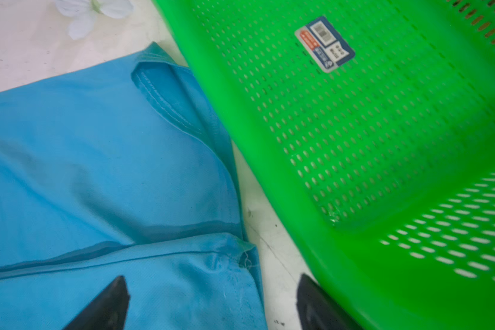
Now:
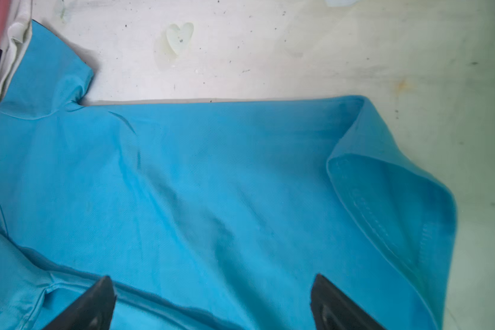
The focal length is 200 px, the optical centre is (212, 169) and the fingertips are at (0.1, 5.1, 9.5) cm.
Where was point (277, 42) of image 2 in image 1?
[48, 71]
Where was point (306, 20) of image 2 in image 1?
[63, 52]
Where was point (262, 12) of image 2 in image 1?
[33, 56]
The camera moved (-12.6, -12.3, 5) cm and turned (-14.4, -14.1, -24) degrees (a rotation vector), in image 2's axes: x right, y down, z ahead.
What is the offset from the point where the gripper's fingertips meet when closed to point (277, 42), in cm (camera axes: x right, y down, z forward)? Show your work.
Match in image 1: (48, 71)
Lens distortion: small
With the camera's turn undone = (48, 71) rotated by (14.4, 14.1, 24) degrees = (157, -36)
Parallax in x = 157 - 277 = -120 px
Pixels from centre = 157 - 212 = -55 px
Depth = (focal length · move right - pixels from centre · move ahead) / parallax = (200 · (-12.6) - (-55) · 5) / (-120) = (-2520 - (-275)) / (-120) = -2245 / (-120) = 18.7 cm
Right of the camera ≈ 6.1 cm
Down from the camera ≈ -11.1 cm
Offset = (right, down, depth) - fingertips = (6.1, -11.1, 18.7) - (0.1, 5.1, 9.5) = (6.0, -16.2, 9.2) cm
Between the fingers? no
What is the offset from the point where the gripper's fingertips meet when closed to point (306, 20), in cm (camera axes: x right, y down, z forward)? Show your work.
Match in image 1: (63, 52)
Lens distortion: small
With the camera's turn undone = (63, 52) rotated by (14.4, 14.1, 24) degrees = (177, -57)
Parallax in x = 177 - 306 = -129 px
Pixels from centre = 177 - 212 = -35 px
Depth = (focal length · move right - pixels from centre · move ahead) / parallax = (200 · (-12.6) - (-35) · 5) / (-129) = (-2520 - (-175)) / (-129) = -2345 / (-129) = 18.2 cm
Right of the camera ≈ 8.5 cm
Down from the camera ≈ -12.7 cm
Offset = (right, down, depth) - fingertips = (8.5, -12.7, 18.2) - (0.1, 5.1, 9.5) = (8.4, -17.8, 8.7) cm
Between the fingers? no
